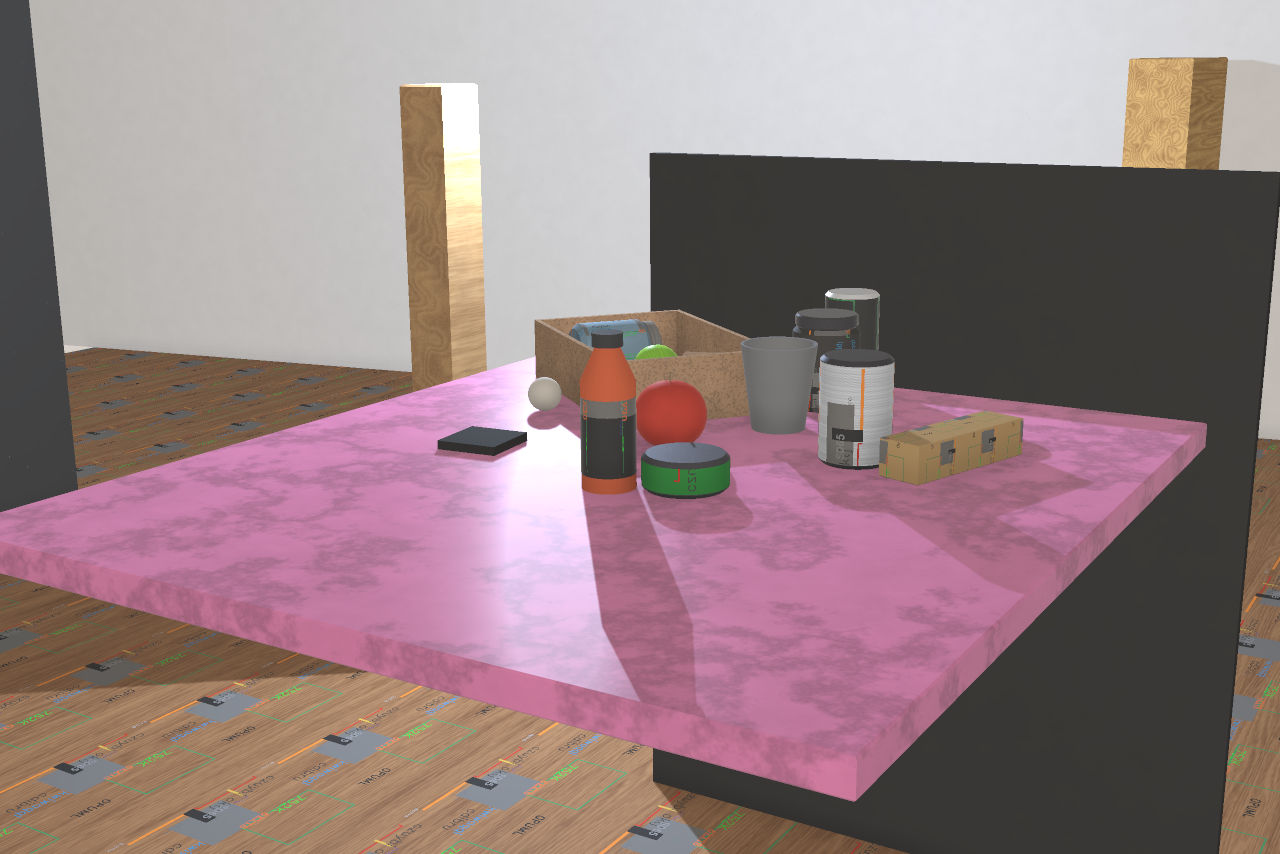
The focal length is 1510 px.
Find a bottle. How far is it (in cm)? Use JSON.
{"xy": [608, 418], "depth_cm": 140.8}
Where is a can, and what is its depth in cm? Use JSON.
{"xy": [685, 470], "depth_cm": 139.9}
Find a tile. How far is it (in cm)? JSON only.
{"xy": [482, 440], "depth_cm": 159.2}
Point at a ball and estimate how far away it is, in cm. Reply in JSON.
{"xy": [544, 393], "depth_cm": 174.2}
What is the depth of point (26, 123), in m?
3.969
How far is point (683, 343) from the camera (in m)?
1.978
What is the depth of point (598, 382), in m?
1.403
